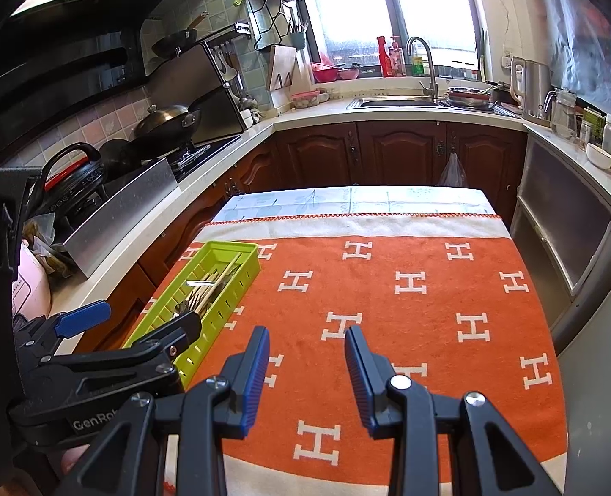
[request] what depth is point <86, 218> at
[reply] The depth is 46.9 centimetres.
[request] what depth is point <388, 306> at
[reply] The depth is 32.8 centimetres.
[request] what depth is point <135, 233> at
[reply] The depth is 46.3 centimetres.
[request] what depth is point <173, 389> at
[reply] The depth is 8.2 centimetres.
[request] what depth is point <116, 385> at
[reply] The depth is 7.1 centimetres.
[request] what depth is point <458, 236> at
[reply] The depth is 40.2 centimetres.
